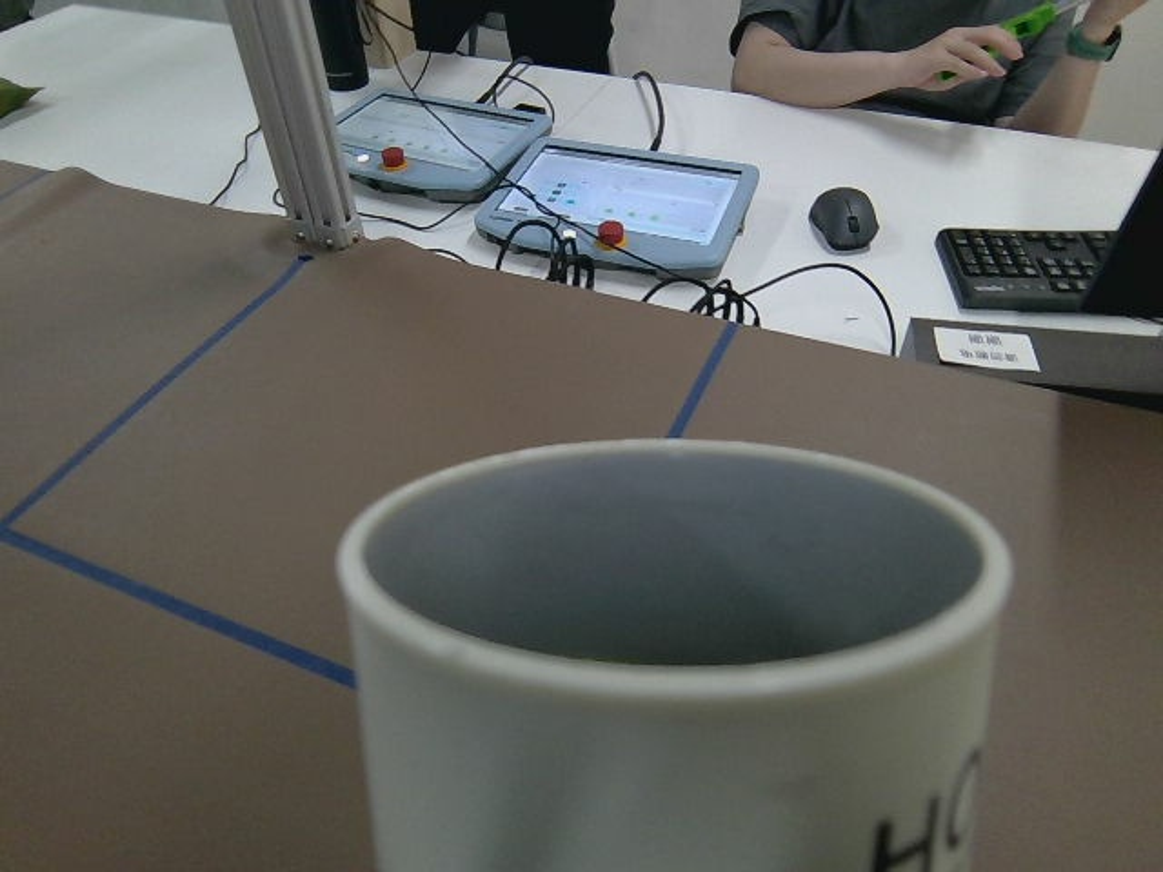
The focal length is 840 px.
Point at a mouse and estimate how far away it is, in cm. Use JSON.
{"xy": [842, 213], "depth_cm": 96.5}
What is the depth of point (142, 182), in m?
1.15
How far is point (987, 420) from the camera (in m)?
0.61
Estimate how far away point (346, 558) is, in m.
0.12
